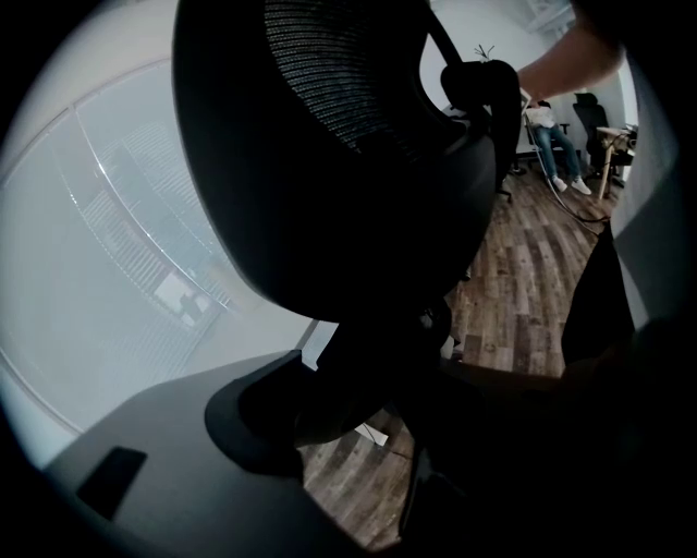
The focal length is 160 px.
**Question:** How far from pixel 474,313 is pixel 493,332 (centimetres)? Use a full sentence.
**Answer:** distance from pixel 493,332 to pixel 474,313 is roughly 18.1 centimeters

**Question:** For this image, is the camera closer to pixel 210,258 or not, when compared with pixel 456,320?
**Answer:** Yes.

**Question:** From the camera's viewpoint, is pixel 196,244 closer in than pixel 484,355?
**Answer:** Yes.

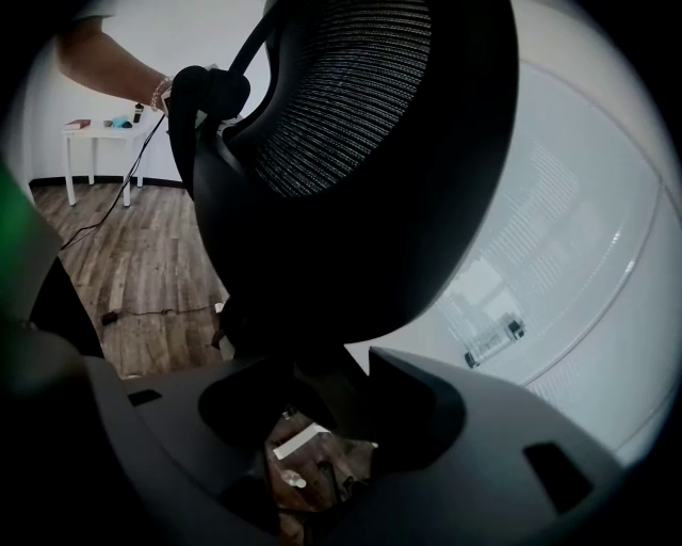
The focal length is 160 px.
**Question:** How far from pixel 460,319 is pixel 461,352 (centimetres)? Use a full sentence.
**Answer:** distance from pixel 461,352 to pixel 460,319 is roughly 14.0 centimeters

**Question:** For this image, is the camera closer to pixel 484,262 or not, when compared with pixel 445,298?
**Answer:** Yes.

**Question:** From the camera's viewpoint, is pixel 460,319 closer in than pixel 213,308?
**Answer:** Yes.

